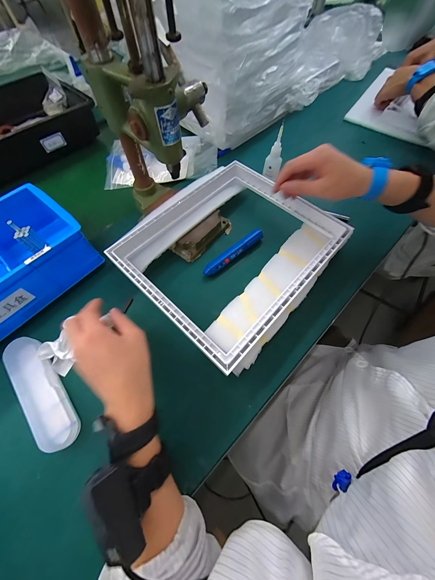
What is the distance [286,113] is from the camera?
0.62 metres

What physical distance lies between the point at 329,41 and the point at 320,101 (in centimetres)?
14.9

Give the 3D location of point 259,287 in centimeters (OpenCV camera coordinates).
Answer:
(6.9, -0.4, 36.2)

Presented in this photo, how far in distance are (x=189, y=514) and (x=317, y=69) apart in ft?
3.38

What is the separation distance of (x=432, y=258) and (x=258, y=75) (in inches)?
30.27

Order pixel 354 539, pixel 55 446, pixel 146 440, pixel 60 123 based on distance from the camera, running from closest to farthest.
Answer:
pixel 354 539 → pixel 146 440 → pixel 55 446 → pixel 60 123

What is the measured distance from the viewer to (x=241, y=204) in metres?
0.47

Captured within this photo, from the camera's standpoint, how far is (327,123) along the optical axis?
27.24 inches

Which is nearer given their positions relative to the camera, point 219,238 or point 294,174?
point 294,174

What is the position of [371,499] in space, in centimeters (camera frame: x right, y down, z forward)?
(13.3, 18.1, 18.8)

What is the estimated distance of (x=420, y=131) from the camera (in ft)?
1.66

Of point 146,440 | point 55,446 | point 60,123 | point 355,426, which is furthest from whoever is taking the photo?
point 60,123

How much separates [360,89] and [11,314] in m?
1.14

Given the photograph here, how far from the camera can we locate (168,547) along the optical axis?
0.695ft

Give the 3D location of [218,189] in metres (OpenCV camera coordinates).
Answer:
(0.001, -0.204, 0.441)

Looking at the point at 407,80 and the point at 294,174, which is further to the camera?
the point at 407,80

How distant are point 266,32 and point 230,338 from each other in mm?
572

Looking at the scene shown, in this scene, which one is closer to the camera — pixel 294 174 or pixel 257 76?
pixel 294 174

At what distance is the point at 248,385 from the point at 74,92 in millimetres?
834

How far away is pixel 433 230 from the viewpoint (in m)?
0.36

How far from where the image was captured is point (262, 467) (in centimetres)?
42.7

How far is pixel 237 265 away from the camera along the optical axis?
17.04 inches

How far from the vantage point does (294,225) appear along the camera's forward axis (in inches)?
17.03
